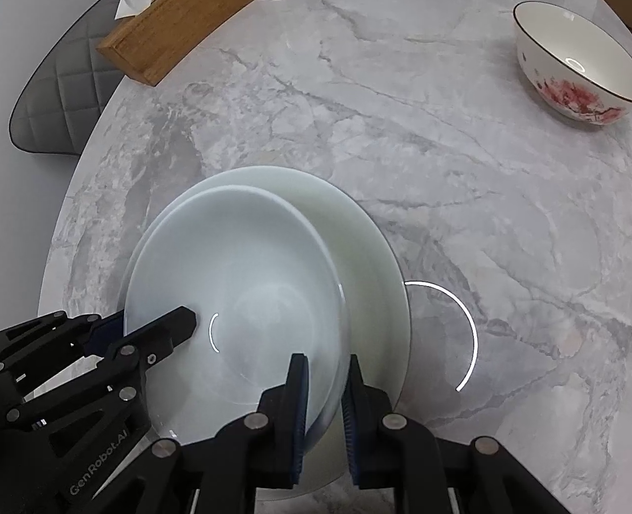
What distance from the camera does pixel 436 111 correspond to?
0.186 meters

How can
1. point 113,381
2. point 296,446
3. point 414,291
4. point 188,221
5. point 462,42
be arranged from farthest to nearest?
point 462,42 → point 414,291 → point 188,221 → point 113,381 → point 296,446

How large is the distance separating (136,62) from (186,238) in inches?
11.98

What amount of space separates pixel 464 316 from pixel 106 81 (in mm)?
808

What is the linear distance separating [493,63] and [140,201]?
33.5 cm

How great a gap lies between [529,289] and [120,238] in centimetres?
32.6

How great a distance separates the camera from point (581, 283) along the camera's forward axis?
0.131 m

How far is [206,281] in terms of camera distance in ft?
0.503

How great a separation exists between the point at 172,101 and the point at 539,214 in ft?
1.167

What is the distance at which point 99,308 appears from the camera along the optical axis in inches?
9.32

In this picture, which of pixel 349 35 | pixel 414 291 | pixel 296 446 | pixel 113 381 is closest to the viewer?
pixel 296 446

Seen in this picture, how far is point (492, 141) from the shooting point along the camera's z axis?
169mm

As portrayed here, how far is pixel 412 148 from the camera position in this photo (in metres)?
0.183

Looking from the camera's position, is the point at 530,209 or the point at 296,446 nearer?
the point at 296,446

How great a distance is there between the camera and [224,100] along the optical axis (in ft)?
0.823

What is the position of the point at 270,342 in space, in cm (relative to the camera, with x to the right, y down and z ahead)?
(-2.4, 4.3, 15.0)

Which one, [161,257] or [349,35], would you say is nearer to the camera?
[161,257]

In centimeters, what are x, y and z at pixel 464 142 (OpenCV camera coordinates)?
(9.7, -7.8, 17.4)

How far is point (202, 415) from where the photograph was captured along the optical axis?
0.135 m

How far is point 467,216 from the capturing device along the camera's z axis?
0.163 meters

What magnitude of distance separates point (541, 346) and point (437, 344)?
6.4cm

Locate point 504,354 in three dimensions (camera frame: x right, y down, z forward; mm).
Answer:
(103, 51, 137)

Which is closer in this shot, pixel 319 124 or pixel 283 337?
pixel 283 337
